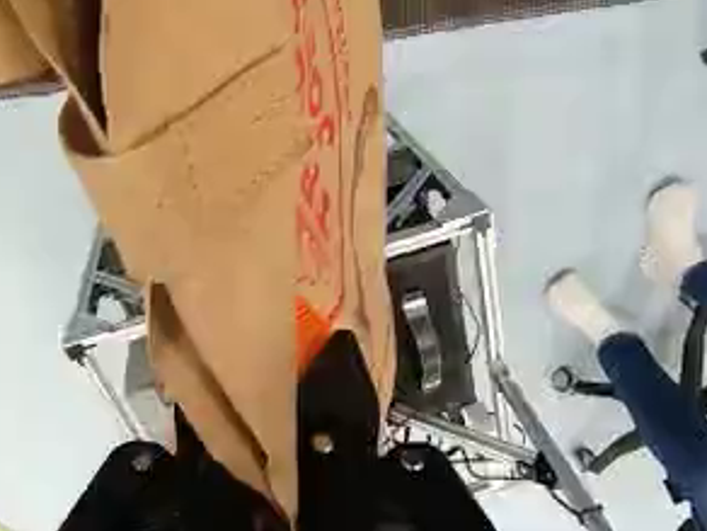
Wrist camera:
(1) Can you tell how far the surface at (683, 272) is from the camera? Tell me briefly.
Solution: The estimated depth of the surface at (683, 272) from the camera is 1.67 m.
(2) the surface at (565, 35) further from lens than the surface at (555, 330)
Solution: no
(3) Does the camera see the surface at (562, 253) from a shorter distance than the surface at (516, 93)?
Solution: no
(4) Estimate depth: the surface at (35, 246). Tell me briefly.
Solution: The camera is separated from the surface at (35, 246) by 1.16 m.
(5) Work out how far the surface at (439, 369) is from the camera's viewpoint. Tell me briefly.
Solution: Seen from the camera, the surface at (439, 369) lies at a depth of 0.89 m.
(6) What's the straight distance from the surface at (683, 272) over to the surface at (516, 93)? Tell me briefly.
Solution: The surface at (516, 93) lies at a distance from the surface at (683, 272) of about 0.74 m.
